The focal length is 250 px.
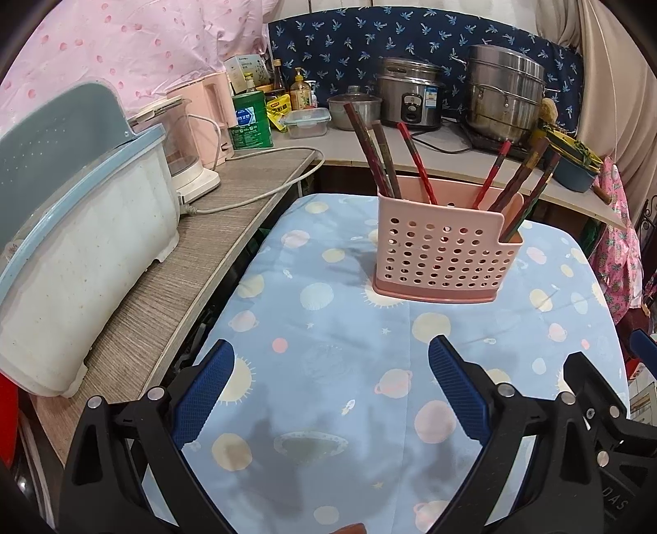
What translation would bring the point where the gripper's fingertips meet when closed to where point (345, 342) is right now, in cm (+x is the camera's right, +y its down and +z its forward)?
(1.9, 5.6, 15.9)

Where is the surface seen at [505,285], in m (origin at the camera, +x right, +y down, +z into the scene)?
(0.272, 0.029, 0.320)

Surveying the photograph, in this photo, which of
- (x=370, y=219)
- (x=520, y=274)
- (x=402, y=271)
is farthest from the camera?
(x=370, y=219)

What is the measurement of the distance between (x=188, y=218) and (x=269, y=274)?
19.6 cm

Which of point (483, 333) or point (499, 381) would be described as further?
point (483, 333)

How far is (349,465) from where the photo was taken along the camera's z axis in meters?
0.191

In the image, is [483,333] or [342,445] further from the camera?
[483,333]

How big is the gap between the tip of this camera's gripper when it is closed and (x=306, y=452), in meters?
0.170

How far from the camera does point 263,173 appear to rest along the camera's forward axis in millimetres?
498

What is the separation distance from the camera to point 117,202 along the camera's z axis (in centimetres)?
20.5

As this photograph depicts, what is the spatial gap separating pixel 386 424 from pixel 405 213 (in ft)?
0.714

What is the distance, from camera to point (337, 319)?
1.032ft

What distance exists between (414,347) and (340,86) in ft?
3.739

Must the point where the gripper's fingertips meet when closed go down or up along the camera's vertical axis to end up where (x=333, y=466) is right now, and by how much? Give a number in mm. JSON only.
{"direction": "down", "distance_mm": 161}

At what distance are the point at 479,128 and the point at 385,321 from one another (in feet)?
2.404

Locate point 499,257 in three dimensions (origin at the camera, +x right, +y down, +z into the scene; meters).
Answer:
(0.204, -0.011, 0.254)

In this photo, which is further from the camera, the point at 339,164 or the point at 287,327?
the point at 339,164

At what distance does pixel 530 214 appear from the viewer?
0.618m

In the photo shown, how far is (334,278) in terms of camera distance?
363mm

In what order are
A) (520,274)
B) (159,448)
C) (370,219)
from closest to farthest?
(159,448) < (520,274) < (370,219)

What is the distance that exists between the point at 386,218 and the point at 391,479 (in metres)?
0.270

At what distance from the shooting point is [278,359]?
11.06 inches

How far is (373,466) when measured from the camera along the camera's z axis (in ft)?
0.614

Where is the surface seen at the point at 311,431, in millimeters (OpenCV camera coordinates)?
(-19, 169, 219)

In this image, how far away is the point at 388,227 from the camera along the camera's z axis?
0.864ft

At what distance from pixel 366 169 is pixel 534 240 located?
16.75 inches

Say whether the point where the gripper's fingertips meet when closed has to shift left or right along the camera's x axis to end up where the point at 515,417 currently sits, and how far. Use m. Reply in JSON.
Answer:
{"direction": "right", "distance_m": 0.055}
